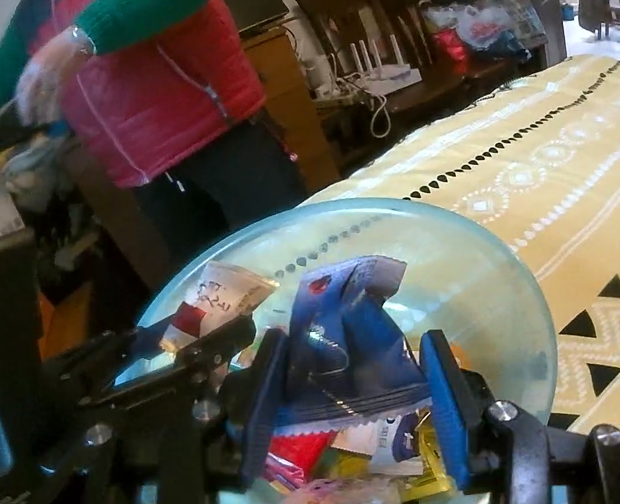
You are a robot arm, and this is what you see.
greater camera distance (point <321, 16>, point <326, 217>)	Point <321, 16>.
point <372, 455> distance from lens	24.6 centimetres.
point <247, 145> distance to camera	68.6 centimetres.
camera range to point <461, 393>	8.3 centimetres.
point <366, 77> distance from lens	136.0 centimetres.
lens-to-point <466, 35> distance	141.3 centimetres.
